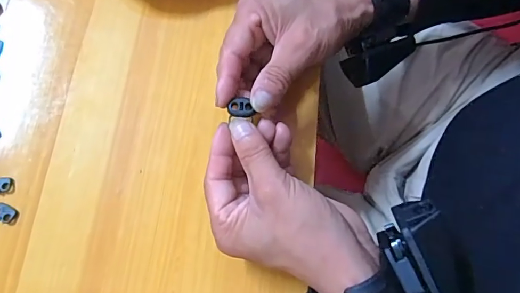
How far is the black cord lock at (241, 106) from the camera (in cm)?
29.7
